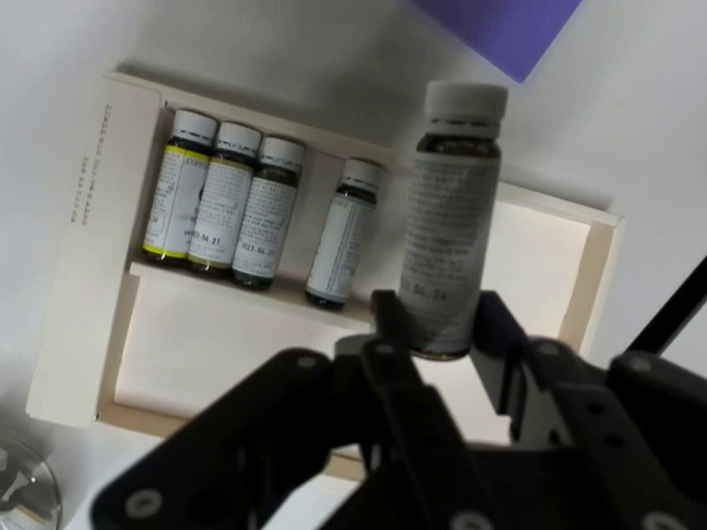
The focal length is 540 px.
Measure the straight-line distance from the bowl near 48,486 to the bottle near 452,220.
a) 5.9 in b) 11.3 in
b) 11.3 in
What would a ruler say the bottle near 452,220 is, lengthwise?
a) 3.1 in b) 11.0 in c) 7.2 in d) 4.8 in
a) 3.1 in
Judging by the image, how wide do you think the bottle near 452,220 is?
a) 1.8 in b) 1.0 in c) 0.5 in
b) 1.0 in
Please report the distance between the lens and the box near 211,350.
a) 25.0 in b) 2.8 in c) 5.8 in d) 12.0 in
d) 12.0 in
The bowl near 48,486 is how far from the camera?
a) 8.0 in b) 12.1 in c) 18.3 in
b) 12.1 in
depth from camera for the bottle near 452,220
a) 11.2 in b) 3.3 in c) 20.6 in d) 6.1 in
d) 6.1 in
